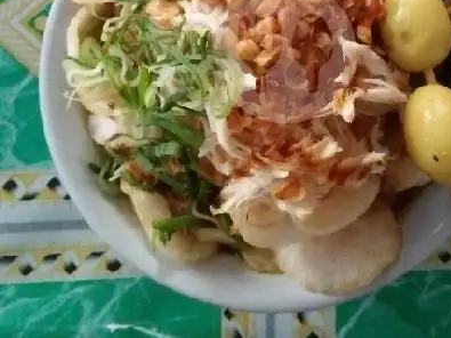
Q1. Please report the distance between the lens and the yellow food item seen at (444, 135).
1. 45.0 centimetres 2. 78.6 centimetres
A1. 1. 45.0 centimetres

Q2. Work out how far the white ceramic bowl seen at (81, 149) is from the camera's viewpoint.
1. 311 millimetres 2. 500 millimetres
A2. 2. 500 millimetres

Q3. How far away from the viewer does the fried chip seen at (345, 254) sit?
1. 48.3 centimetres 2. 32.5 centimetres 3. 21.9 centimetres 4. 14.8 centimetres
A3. 1. 48.3 centimetres

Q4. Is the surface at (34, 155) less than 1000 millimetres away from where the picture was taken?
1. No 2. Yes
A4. 2. Yes

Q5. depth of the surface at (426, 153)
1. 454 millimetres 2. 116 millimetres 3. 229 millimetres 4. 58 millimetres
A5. 1. 454 millimetres

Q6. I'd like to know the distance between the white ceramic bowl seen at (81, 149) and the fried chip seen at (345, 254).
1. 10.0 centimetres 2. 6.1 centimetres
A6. 1. 10.0 centimetres

